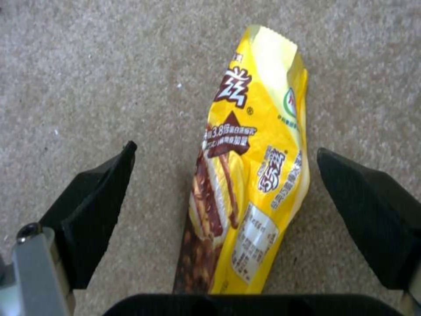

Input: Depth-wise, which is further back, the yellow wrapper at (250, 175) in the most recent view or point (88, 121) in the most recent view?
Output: point (88, 121) in the most recent view
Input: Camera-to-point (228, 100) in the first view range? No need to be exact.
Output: 5 inches
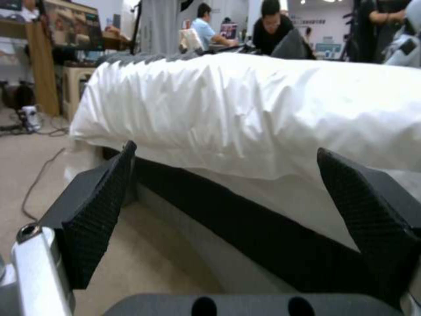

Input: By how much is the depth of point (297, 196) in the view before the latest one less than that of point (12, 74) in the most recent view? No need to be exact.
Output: 98 inches
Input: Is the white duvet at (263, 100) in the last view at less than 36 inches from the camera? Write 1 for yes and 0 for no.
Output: 1
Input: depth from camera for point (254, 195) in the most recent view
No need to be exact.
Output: 20 inches
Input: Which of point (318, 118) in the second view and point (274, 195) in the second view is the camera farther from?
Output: point (274, 195) in the second view
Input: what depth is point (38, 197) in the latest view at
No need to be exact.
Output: 42 inches
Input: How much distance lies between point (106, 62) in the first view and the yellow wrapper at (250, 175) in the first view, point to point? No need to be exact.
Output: 6 inches
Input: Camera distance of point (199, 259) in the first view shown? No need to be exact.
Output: 5 inches
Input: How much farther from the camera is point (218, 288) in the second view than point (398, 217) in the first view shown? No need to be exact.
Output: 25 inches
